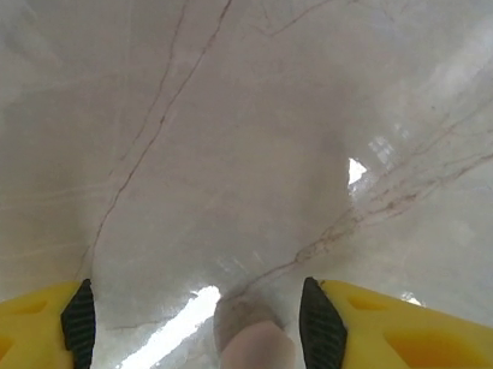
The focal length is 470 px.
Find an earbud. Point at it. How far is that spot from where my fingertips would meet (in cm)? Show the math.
Where the fingertips would meet: pixel (196, 305), depth: about 9.3 cm
Earbud: pixel (257, 359), depth: about 9.6 cm
Forward = object depth - fingertip depth = 9.6 - 9.3 = 0.3 cm
Right of the fingertips: about 1.3 cm
Down from the fingertips: about 1.2 cm
Straight-line distance = sqrt(forward^2 + right^2 + down^2) = sqrt(0.3^2 + 1.3^2 + 1.2^2) = 1.8 cm
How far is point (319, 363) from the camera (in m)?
0.08
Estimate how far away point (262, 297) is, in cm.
10.1
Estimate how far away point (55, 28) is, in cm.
8.0
